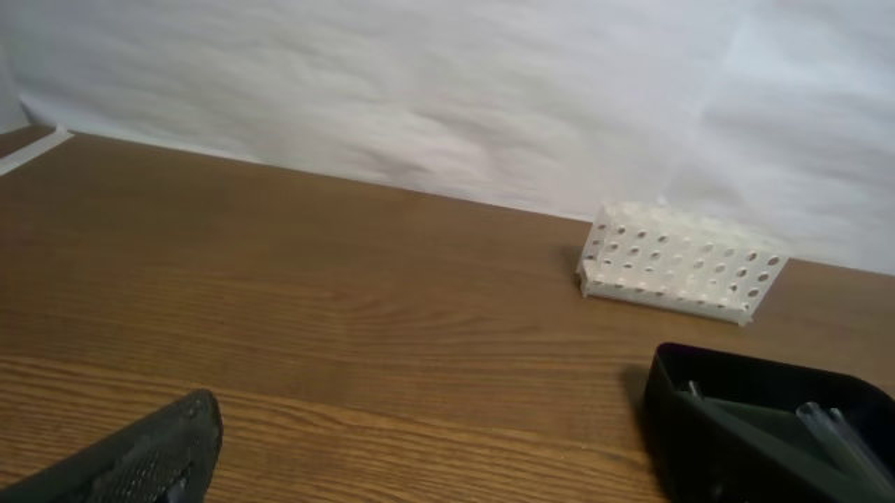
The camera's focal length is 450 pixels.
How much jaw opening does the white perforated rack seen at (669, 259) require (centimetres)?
Roughly 10.2 cm.
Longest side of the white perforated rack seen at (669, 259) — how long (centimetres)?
close to 19.3 cm
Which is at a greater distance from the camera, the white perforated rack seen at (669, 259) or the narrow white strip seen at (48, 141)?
The narrow white strip is the more distant one.
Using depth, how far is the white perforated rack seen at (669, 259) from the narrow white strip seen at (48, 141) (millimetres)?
Close to 778 mm.
